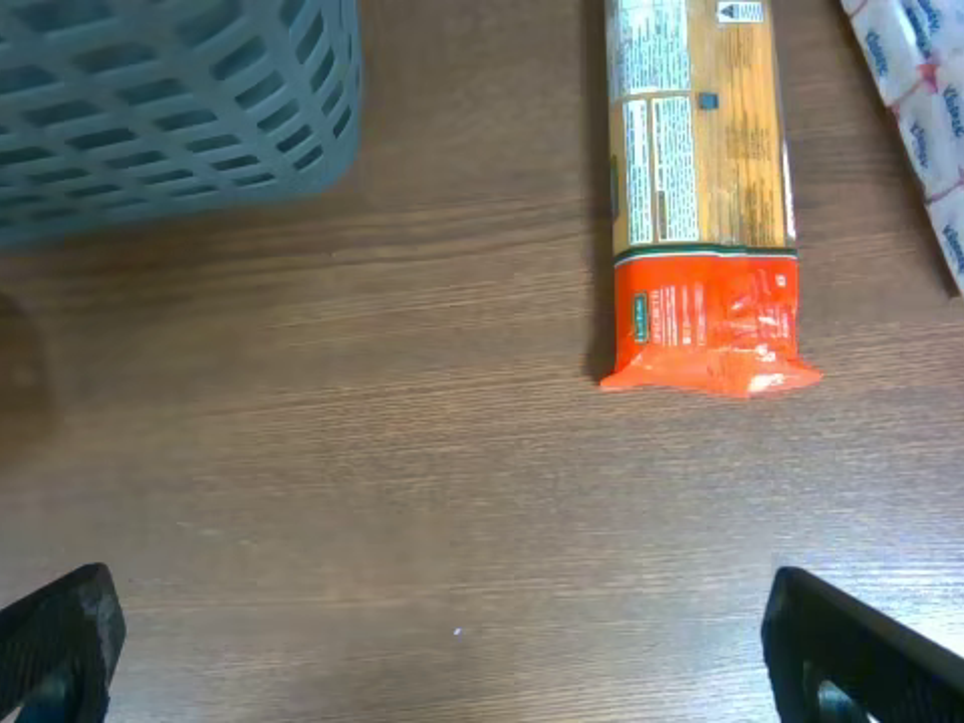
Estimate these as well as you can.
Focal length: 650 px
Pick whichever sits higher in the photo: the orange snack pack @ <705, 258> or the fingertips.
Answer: the orange snack pack @ <705, 258>
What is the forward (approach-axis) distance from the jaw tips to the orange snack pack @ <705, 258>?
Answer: 22.7 centimetres
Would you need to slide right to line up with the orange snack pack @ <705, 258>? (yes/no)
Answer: yes
